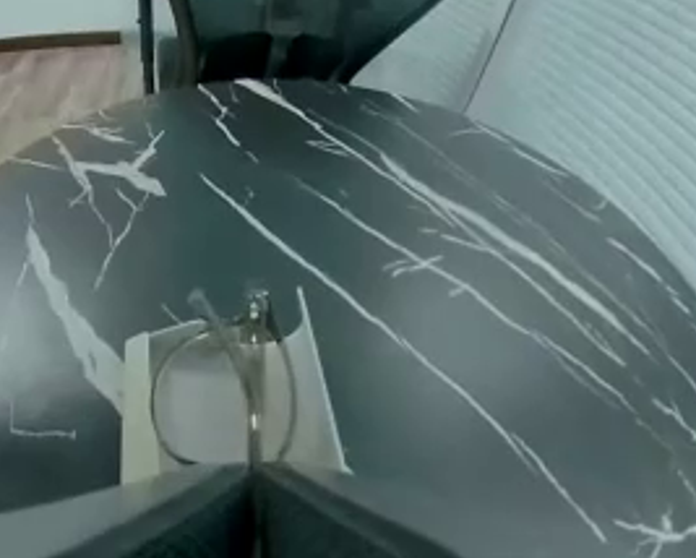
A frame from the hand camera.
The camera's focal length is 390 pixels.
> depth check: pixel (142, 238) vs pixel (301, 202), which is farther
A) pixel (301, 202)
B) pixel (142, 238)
A
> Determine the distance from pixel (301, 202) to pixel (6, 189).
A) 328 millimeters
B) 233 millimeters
B
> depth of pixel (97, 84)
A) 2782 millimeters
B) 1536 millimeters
B
